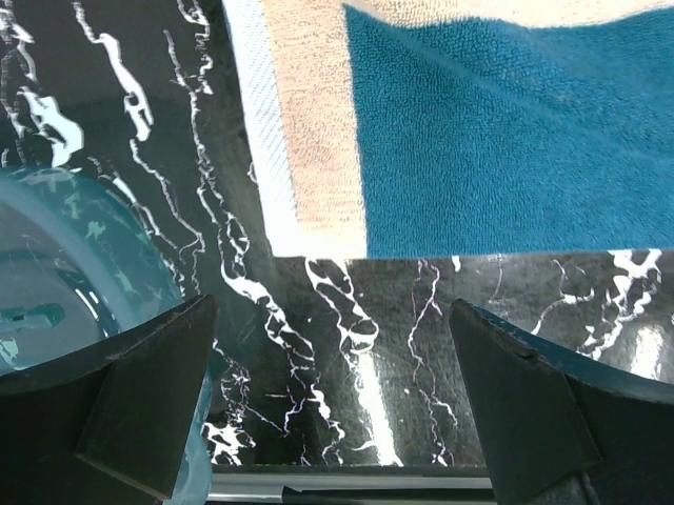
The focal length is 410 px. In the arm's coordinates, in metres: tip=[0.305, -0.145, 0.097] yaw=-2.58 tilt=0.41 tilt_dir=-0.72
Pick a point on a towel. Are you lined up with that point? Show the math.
Towel: pixel (419, 128)
Where the gripper would land: (353, 228)
Error right in the image ≈ 0.030 m
Error up in the image ≈ 0.051 m
Image right, in the arm's axes = (cos(yaw), sin(yaw)) = (cos(-2.58), sin(-2.58)) = (-0.846, -0.533)
Image up, in the arm's axes = (-sin(yaw), cos(yaw)) = (0.533, -0.846)
Move = error right · image right + error up · image up = 0.030 · (-0.846, -0.533) + 0.051 · (0.533, -0.846) = (0.002, -0.059) m
Goal = tip + move = (0.305, -0.145) + (0.002, -0.059) = (0.307, -0.204) m
Distance to move = √(0.002² + (-0.059)²) = 0.059 m
Lined up (within 0.02 m)? 0.059 ≥ 0.02, so no
